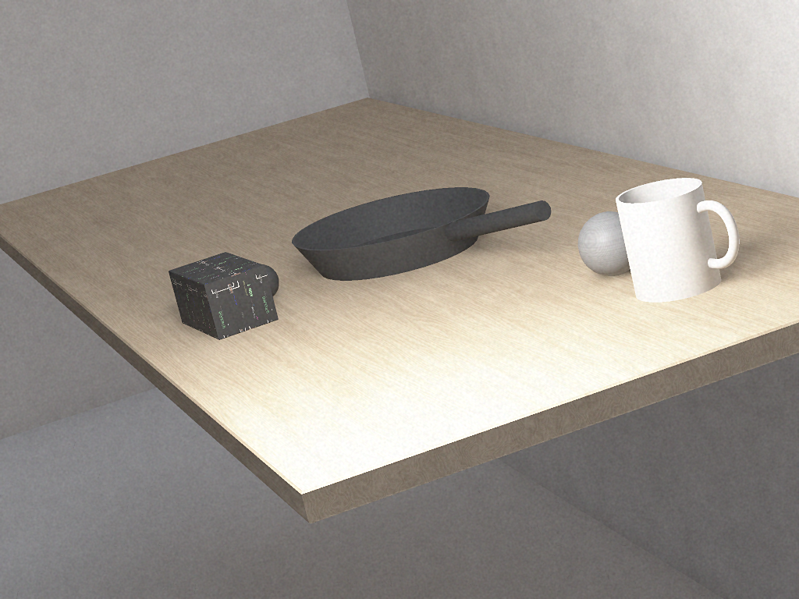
How far is it from the pan at (404, 223) over to the box at (223, 295)? (Unit: m) Round it. Answer in a sentence.
The vector from the pan at (404, 223) to the box at (223, 295) has a length of 0.4 m.
Of the mug at (672, 239) and the point at (147, 89), which sits deeper in the scene? Answer in a sentence.
As for the mug at (672, 239) and the point at (147, 89), the farther away is the point at (147, 89).
camera to the point at (296, 330) distance pls
(Unit: m) Round it. Answer in a sentence.
Relative to the camera, the point at (296, 330) sits at a depth of 2.2 m.
I'm wondering how far the mug at (672, 239) is from the point at (296, 330). (Unit: m) Round it. Answer in a sentence.
distance from the point at (296, 330) to the mug at (672, 239) is roughly 0.5 m
What's the distance from my viewpoint to the ball at (604, 245)? (Unit: m) Round it. Answer in a sentence.
The depth of the ball at (604, 245) is 2.1 m.
Based on this photo, what's the distance between the ball at (604, 245) and the point at (388, 265)? (Unit: m) Round it. Answer in a sentence.
Between the ball at (604, 245) and the point at (388, 265), the distance is 0.3 m.
Do you think the point at (348, 210) or the point at (678, 246) is closer to the camera? Answer in a sentence.
Comparing the point at (348, 210) with the point at (678, 246), the nearer to the camera is the point at (678, 246).
